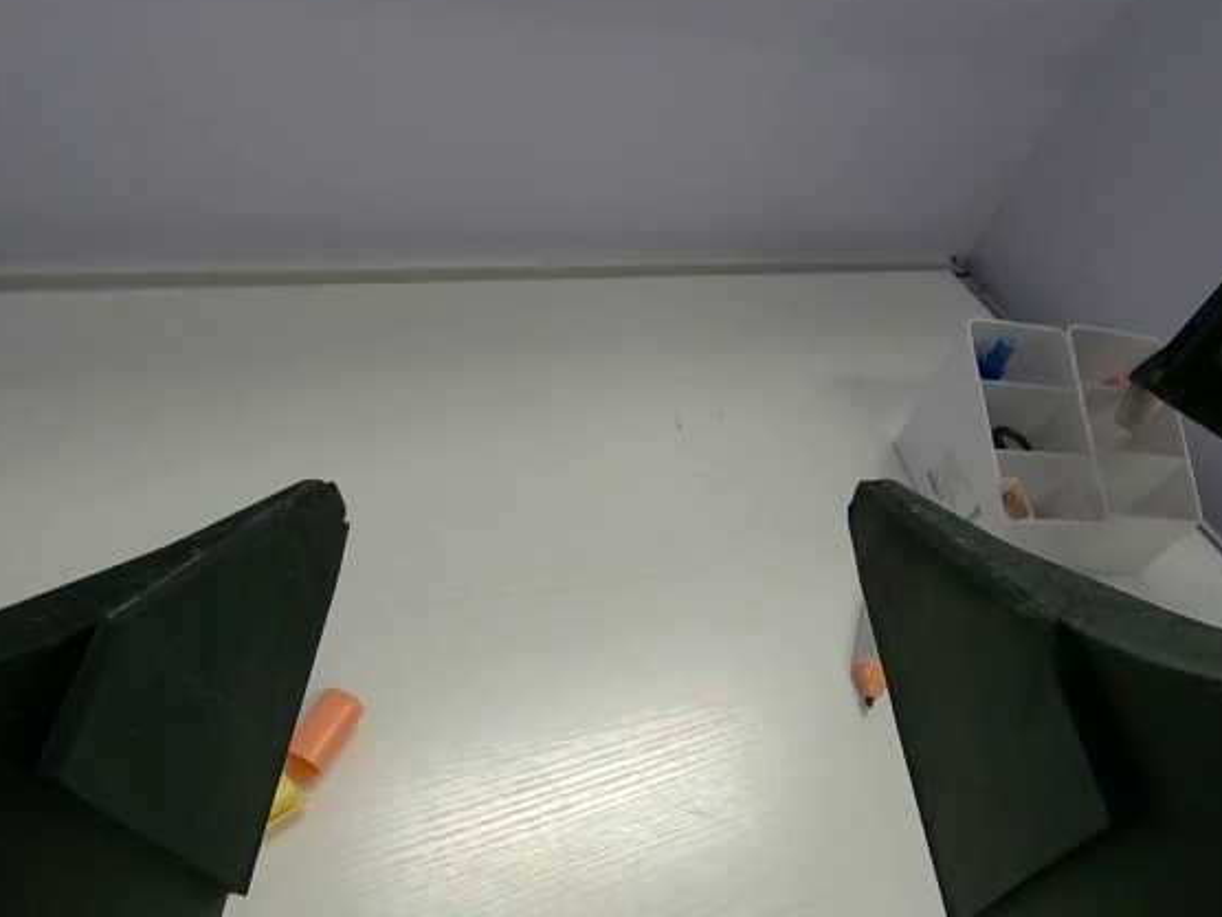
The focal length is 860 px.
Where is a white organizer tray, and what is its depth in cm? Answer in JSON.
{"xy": [1113, 493], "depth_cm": 69.0}
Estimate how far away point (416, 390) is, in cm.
63.8
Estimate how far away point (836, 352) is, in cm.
81.9
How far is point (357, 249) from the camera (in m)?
0.733
